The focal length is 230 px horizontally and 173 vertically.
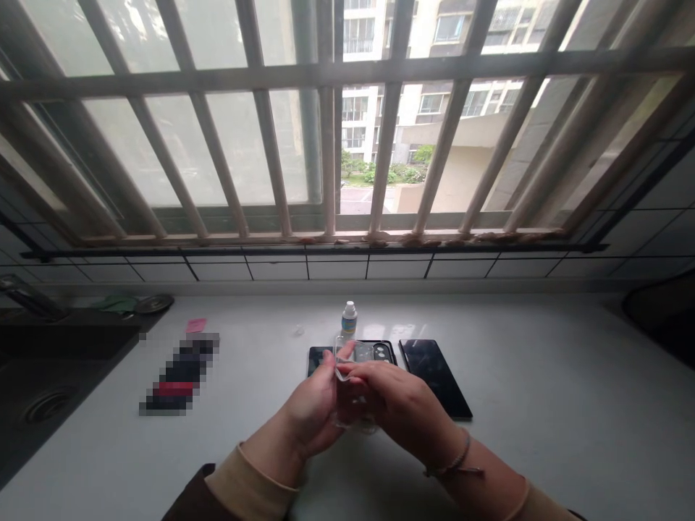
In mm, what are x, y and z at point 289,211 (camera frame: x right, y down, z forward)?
(-128, -141, 494)

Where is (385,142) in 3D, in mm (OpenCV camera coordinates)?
(63, -273, 415)

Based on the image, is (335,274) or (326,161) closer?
(326,161)

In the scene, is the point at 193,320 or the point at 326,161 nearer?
the point at 326,161

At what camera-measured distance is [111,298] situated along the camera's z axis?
0.54 metres

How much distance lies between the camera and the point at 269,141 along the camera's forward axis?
0.39 m

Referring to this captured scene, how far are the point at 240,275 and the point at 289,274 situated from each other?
0.430 feet

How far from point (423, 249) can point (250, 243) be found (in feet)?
1.34

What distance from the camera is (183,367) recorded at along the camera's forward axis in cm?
39.0

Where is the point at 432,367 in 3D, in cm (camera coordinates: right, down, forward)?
(15.1, 25.8, 44.0)

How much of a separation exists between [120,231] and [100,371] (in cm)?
40.1

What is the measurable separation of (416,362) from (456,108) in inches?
22.52

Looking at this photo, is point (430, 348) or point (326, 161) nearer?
point (326, 161)

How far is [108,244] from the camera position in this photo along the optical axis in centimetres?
50.4

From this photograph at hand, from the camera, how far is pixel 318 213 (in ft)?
1.57

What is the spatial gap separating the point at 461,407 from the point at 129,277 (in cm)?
83.0

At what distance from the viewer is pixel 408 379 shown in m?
0.30

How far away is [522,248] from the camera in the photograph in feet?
1.94

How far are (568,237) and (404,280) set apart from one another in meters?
0.37

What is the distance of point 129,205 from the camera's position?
0.46 metres

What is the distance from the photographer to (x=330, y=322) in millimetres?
543
